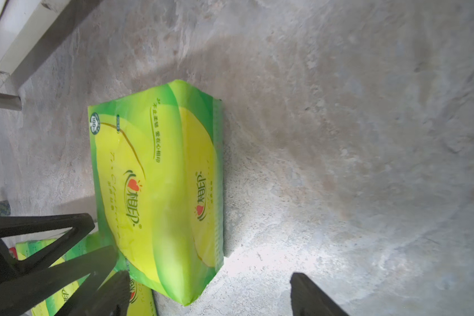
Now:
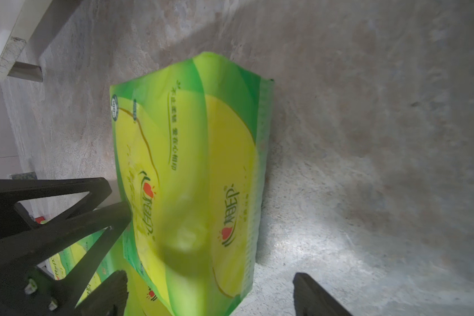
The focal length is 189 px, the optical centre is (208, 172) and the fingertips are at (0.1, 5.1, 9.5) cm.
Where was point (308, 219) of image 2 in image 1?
[254, 202]
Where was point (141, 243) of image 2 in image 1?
[124, 239]
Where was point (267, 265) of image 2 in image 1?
[229, 249]
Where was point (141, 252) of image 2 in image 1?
[124, 248]
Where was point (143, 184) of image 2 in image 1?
[128, 181]
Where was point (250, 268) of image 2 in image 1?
[219, 245]
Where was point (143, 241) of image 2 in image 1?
[128, 235]
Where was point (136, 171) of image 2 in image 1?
[121, 172]
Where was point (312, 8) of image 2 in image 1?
[238, 48]
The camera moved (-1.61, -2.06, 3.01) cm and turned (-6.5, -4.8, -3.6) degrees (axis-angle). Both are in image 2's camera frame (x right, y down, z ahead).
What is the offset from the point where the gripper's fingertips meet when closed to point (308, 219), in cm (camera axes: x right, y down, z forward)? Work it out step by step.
Same point in image 1: (254, 202)
Lens distortion: small
With the camera's turn undone = (254, 202) rotated by (6.5, 4.8, 3.6) degrees = (269, 184)
Parallax in x = 269 - 308 = -39 px
Pixels from centre = 269 - 208 = 61 px
Depth = (focal length · move right - pixels from centre · move ahead) / parallax = (189 · (-1.61) - 61 · 3.01) / (-39) = (-304.29 - 183.61) / (-39) = -487.9 / (-39) = 12.5 cm
Right of the camera ≈ 6.6 cm
Down from the camera ≈ 2.9 cm
From the fingertips = (right, down, depth) - fingertips = (6.6, 2.9, 12.5) - (0.1, 5.1, 9.5) = (6.5, -2.2, 3.0) cm
Would the fingertips close on that exact spot? no
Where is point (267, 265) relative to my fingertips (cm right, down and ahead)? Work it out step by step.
Same point in image 1: (229, 249)
Lens distortion: small
With the camera's turn undone = (229, 249) rotated by (6.5, 4.8, 3.6) degrees = (240, 227)
Parallax in y = 227 - 265 = -38 px
Pixels from centre = 227 - 172 = 55 px
Depth = (focal length · move down - pixels from centre · move ahead) / parallax = (189 · (-2.06) - 55 · 3.01) / (-38) = (-389.34 - 165.55) / (-38) = -554.89 / (-38) = 14.6 cm
Right of the camera ≈ 4.5 cm
Down from the camera ≈ 6.7 cm
From the fingertips = (right, down, depth) - fingertips = (4.5, 6.7, 14.6) - (0.1, 5.1, 9.5) = (4.4, 1.6, 5.1) cm
Would the fingertips close on that exact spot? no
